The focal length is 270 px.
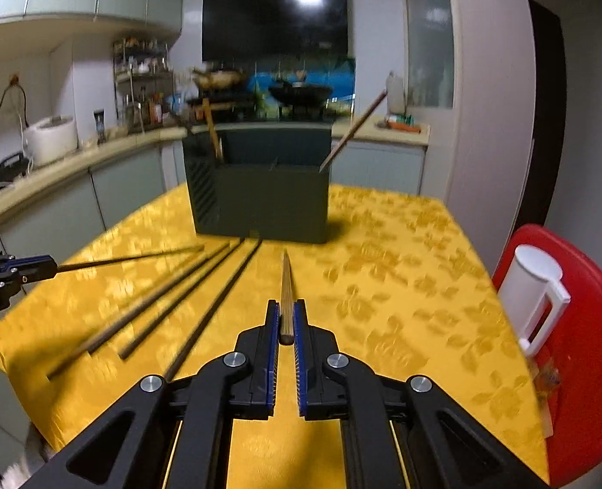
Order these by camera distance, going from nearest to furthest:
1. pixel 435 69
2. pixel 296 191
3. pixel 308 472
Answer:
pixel 308 472
pixel 296 191
pixel 435 69

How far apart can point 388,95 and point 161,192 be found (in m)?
1.30

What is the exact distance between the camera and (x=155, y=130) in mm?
1186

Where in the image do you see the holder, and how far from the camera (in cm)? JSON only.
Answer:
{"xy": [263, 185], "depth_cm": 34.9}

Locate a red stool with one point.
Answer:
[583, 350]

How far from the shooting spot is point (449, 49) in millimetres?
588

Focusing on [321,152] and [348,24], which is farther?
[348,24]

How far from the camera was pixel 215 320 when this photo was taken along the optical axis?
25.5 centimetres

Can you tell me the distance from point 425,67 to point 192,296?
4.088 ft

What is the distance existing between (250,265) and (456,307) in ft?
0.87

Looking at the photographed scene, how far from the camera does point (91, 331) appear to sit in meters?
0.22

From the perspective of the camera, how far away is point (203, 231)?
1.327 ft

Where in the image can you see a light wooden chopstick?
(286,289)

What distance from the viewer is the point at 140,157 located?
982 millimetres

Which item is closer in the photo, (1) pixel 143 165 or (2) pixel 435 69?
(2) pixel 435 69

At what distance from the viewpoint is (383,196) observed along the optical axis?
57.4cm

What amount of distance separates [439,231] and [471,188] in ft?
1.43

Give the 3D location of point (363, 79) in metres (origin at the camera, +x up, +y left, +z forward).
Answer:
(0.936, -0.366, 1.282)

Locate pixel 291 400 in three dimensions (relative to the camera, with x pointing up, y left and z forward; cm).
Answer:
(-12.2, 0.6, 18.3)

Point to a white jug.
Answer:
(535,293)

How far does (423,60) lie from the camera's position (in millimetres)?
908
